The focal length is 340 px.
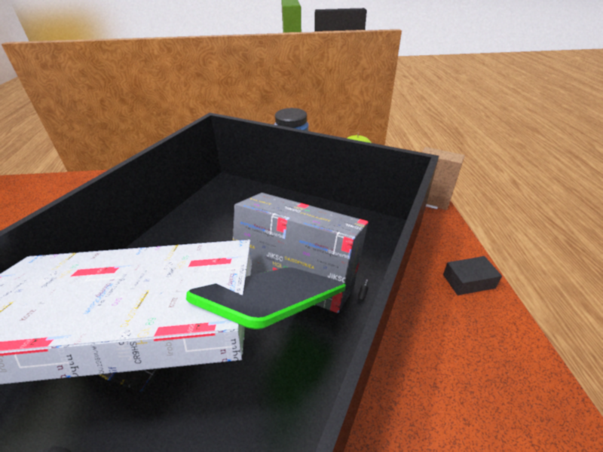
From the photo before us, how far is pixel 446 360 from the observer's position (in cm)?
37.3

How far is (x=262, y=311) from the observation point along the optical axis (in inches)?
9.72

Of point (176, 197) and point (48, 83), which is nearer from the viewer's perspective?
point (176, 197)

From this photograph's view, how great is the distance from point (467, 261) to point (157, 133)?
0.837 m

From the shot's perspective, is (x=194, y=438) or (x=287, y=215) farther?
(x=287, y=215)

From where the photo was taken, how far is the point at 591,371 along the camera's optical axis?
1.216m

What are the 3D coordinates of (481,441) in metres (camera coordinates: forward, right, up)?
(0.312, 0.164, -0.197)

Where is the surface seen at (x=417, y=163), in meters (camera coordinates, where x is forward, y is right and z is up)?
(0.491, 0.166, 0.090)

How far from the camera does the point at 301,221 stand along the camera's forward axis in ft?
1.270

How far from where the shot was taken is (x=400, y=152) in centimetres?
49.3

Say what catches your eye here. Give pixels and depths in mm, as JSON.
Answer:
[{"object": "phone", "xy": [266, 296], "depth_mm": 281}, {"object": "block", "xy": [472, 275], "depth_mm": 434}, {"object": "box", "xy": [301, 240], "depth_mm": 386}, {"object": "plug", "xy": [362, 291], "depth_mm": 431}]

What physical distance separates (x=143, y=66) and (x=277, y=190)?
0.508m

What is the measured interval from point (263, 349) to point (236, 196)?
1.026 feet

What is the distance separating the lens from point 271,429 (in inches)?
12.61

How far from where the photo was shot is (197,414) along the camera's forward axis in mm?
331

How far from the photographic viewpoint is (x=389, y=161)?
1.670 feet

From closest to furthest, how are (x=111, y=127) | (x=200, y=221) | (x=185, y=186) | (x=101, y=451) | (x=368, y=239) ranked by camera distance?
(x=101, y=451) → (x=368, y=239) → (x=200, y=221) → (x=185, y=186) → (x=111, y=127)

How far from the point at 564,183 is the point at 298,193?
2.269 meters
